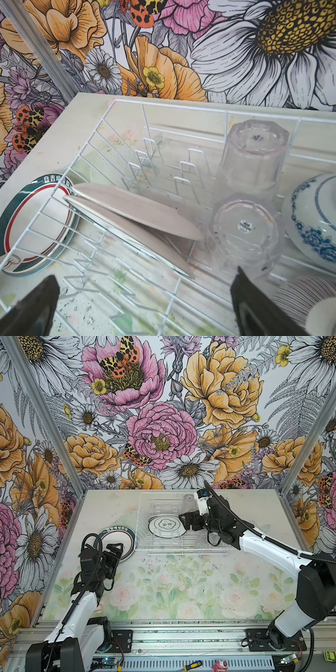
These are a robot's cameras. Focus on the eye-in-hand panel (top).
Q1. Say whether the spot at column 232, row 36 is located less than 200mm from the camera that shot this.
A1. No.

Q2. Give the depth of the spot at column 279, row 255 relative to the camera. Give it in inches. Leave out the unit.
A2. 7

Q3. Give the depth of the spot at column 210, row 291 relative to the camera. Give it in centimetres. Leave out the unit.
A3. 26

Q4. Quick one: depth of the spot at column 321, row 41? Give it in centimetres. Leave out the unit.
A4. 32

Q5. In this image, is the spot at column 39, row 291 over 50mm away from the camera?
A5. Yes.

